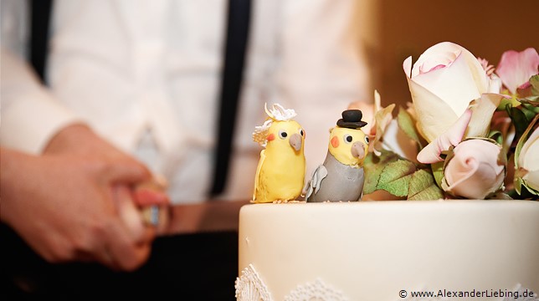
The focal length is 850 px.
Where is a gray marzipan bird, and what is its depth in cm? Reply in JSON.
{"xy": [341, 163], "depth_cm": 45.4}
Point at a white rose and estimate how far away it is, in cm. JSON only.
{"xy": [450, 90], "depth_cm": 44.4}
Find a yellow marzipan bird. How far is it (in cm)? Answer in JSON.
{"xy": [279, 157], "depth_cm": 46.7}
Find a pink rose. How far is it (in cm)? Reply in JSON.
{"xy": [474, 169], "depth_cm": 41.0}
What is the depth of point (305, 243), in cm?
43.1
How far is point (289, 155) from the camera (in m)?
0.467
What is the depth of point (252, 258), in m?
0.465
